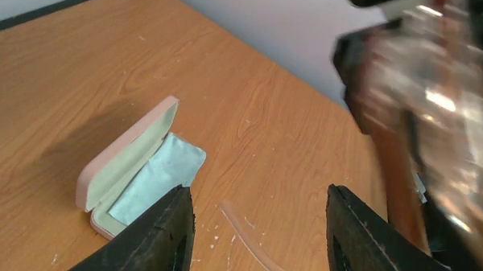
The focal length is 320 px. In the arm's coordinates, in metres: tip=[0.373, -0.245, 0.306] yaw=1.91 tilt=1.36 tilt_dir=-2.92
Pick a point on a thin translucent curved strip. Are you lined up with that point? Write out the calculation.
Thin translucent curved strip: at (249, 240)
Going straight down, the gripper lands: below the image
Offset right in the image ≈ 0.141 m
Offset up in the image ≈ 0.152 m
Image right, in the arm's axes = (cos(yaw), sin(yaw)) = (cos(1.91), sin(1.91)) = (-0.333, 0.943)
Image up, in the arm's axes = (-sin(yaw), cos(yaw)) = (-0.943, -0.333)
Move = offset right × image right + offset up × image up = 0.141 × (-0.333, 0.943) + 0.152 × (-0.943, -0.333) = (-0.190, 0.082) m
New position = tip + move = (0.373, -0.245) + (-0.190, 0.082) = (0.183, -0.163) m
Distance to move = √((-0.190)² + 0.082²) = 0.207 m
Lined up (within 0.02 m)? 0.207 ≥ 0.02, so no
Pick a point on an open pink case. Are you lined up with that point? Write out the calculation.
Open pink case: at (121, 167)
Going straight down, the gripper lands: below the image
Offset right in the image ≈ -0.047 m
Offset up in the image ≈ 0.174 m
Image right, in the arm's axes = (cos(yaw), sin(yaw)) = (cos(1.91), sin(1.91)) = (-0.333, 0.943)
Image up, in the arm's axes = (-sin(yaw), cos(yaw)) = (-0.943, -0.333)
Move = offset right × image right + offset up × image up = -0.047 × (-0.333, 0.943) + 0.174 × (-0.943, -0.333) = (-0.148, -0.102) m
New position = tip + move = (0.373, -0.245) + (-0.148, -0.102) = (0.225, -0.347) m
Distance to move = √((-0.148)² + (-0.102)²) = 0.180 m
Lined up (within 0.02 m)? 0.180 ≥ 0.02, so no
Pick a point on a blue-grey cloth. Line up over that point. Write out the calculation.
Blue-grey cloth: at (161, 175)
Going straight down, the gripper lands: below the image
Offset right in the image ≈ 0.004 m
Offset up in the image ≈ 0.204 m
Image right, in the arm's axes = (cos(yaw), sin(yaw)) = (cos(1.91), sin(1.91)) = (-0.333, 0.943)
Image up, in the arm's axes = (-sin(yaw), cos(yaw)) = (-0.943, -0.333)
Move = offset right × image right + offset up × image up = 0.004 × (-0.333, 0.943) + 0.204 × (-0.943, -0.333) = (-0.194, -0.064) m
New position = tip + move = (0.373, -0.245) + (-0.194, -0.064) = (0.179, -0.309) m
Distance to move = √((-0.194)² + (-0.064)²) = 0.204 m
Lined up before the move (within 0.02 m)? 0.204 ≥ 0.02, so no
